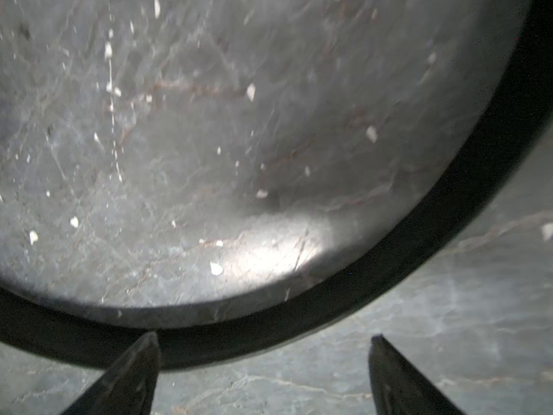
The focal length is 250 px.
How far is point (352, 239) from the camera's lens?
0.426ft

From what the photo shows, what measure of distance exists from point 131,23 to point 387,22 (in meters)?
0.125

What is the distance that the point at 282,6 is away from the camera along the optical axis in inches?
4.29

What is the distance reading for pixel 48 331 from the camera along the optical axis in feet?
0.675

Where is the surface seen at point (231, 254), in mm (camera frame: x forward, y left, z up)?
(151, 27, -26)

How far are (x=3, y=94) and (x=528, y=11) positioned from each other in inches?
11.15

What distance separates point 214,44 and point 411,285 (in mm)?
148

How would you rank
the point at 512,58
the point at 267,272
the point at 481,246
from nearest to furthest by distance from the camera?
the point at 512,58 → the point at 481,246 → the point at 267,272

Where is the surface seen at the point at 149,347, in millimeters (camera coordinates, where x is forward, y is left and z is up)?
(81, 41, -42)

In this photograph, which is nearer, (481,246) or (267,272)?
(481,246)

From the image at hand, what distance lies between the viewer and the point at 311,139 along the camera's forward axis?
122mm

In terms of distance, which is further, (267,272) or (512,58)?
(267,272)

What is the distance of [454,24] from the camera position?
0.097 meters

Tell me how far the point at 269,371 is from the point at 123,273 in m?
0.120

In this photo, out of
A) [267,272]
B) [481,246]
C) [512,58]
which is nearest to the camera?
[512,58]

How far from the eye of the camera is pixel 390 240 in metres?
0.124

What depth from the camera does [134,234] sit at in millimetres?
166

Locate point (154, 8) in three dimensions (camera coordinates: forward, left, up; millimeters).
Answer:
(123, 61, 93)

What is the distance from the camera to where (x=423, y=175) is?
114mm

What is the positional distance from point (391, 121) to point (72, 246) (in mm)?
225

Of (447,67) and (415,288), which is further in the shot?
(415,288)

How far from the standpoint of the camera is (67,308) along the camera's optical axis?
20.7 centimetres

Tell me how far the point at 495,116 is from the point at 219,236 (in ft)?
0.454
